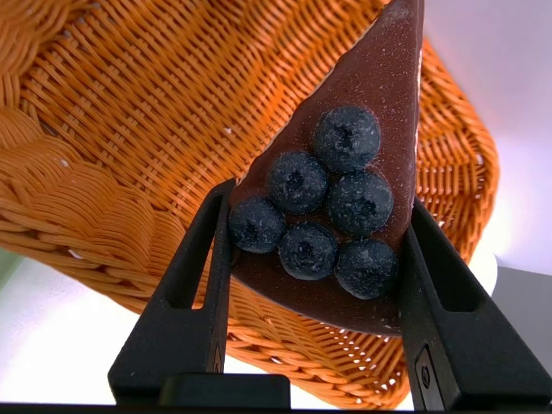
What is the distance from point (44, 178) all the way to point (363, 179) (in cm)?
12.2

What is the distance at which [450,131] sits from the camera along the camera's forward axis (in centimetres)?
24.4

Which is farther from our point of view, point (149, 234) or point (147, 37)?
point (147, 37)

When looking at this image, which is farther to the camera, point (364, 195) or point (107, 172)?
point (107, 172)

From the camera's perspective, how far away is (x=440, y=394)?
0.252 feet

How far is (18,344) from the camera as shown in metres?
0.194

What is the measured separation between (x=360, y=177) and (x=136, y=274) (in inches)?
3.42

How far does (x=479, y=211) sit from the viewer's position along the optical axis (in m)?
0.245

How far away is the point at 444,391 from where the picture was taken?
0.075m

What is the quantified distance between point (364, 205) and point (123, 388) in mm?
71

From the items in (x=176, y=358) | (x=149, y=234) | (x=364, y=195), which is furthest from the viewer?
(x=149, y=234)

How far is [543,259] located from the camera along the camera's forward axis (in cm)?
37.4

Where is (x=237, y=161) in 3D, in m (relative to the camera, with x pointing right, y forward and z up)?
(-0.025, 0.238, 0.029)

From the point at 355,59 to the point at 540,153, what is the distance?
22.0 cm

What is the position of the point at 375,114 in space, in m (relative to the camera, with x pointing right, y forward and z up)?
(0.029, 0.108, 0.026)

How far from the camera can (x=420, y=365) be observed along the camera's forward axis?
8.9cm

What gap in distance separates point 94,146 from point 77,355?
0.117 metres

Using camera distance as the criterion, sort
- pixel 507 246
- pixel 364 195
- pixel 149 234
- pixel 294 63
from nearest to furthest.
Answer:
pixel 364 195
pixel 149 234
pixel 294 63
pixel 507 246

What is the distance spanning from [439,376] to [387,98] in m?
0.073

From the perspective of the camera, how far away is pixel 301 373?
0.573 feet

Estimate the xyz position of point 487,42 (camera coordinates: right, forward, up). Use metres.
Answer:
(0.117, 0.208, 0.091)

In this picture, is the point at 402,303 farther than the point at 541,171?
No

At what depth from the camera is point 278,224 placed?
111mm
